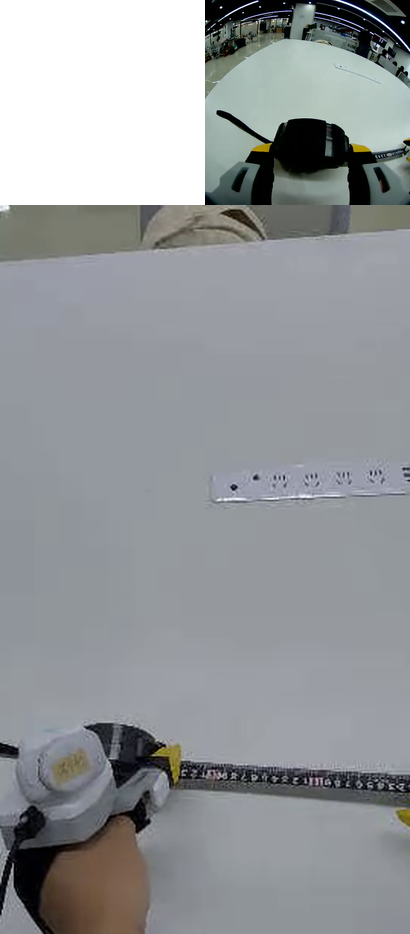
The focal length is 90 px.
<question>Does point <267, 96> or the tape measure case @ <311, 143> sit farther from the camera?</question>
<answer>point <267, 96></answer>
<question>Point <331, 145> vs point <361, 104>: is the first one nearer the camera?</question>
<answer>yes</answer>
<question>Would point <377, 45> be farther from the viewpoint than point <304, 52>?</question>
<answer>yes</answer>
